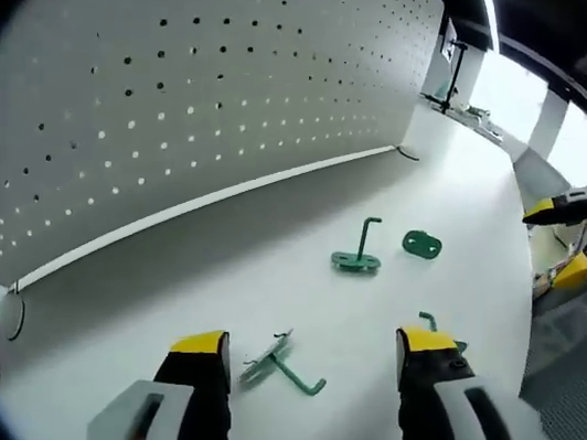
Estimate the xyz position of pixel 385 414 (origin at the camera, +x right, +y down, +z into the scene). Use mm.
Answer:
(57, 126, 103)

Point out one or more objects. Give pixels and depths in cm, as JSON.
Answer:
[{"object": "round white tabletop", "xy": [287, 248], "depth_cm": 20.7}]

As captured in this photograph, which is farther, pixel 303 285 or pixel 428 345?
pixel 303 285

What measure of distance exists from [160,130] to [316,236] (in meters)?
0.170

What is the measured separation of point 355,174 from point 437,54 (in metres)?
4.248

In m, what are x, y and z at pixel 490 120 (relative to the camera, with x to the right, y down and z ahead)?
(3.157, -1.652, 2.523)

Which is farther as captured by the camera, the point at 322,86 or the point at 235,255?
the point at 322,86

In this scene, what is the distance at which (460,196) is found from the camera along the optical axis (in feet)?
1.147

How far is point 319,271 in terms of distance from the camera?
191 mm

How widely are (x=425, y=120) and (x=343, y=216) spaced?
0.963 meters

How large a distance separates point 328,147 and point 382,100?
0.133 meters

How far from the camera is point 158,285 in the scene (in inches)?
6.19

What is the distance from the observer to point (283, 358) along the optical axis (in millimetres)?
132

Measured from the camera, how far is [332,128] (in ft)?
0.968

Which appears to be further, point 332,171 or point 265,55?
point 332,171

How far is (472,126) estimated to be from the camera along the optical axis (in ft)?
7.276

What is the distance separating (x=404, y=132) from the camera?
17.73 inches

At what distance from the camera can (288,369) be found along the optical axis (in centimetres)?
12.4
